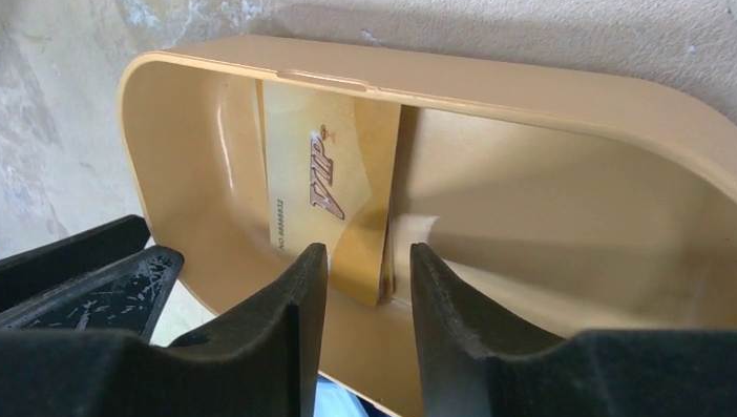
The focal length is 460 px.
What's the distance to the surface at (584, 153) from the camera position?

The camera is 11.5 cm from the surface at (584, 153).

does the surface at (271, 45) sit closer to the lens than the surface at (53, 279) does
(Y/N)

Y

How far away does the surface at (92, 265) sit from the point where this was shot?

It's roughly 21.7 cm from the lens.

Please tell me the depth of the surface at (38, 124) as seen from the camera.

31.3 cm or so.

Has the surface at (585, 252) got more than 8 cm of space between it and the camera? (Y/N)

Y

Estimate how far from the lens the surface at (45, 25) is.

24.7 cm from the camera.

